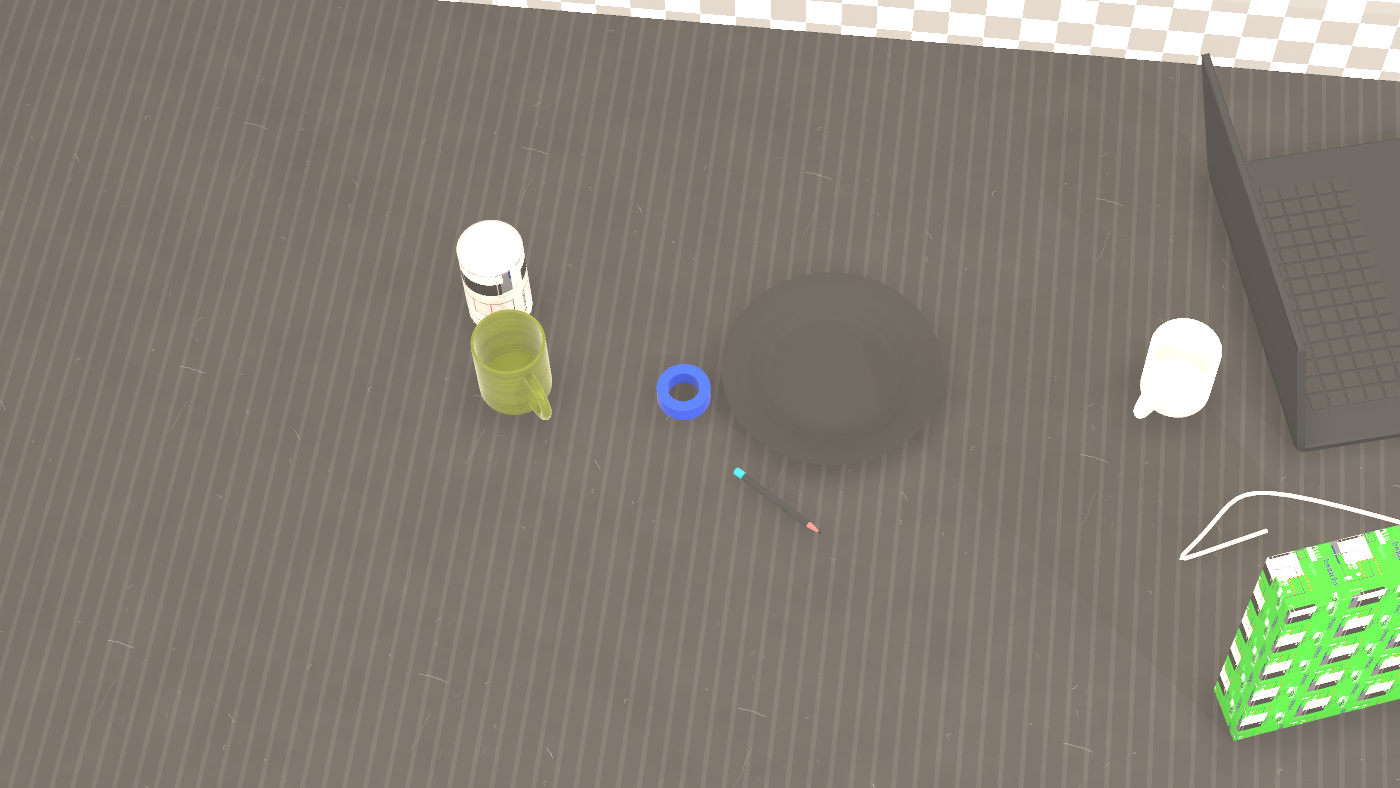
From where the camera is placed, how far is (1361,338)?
8.170 feet

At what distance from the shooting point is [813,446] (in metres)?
2.447

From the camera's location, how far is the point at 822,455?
8.000 ft

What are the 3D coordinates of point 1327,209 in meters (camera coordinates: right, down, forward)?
(0.653, -0.192, 2.567)

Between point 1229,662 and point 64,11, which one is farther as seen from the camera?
point 64,11

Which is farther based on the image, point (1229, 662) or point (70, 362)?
point (70, 362)

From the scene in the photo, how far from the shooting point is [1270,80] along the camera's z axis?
2664mm

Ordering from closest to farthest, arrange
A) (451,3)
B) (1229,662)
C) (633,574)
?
(1229,662) → (633,574) → (451,3)

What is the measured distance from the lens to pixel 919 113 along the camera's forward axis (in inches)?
104.54

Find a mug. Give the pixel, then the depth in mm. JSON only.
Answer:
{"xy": [1179, 369], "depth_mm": 2489}

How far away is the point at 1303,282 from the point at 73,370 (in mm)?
1263

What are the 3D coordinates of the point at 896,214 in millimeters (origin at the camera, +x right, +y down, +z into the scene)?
(207, -189, 2593)

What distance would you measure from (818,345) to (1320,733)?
0.624 metres

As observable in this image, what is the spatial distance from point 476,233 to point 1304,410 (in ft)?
2.706

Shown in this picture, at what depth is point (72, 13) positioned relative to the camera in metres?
2.753

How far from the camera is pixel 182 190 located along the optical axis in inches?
103.65

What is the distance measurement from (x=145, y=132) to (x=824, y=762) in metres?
1.022

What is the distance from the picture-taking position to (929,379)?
2477mm
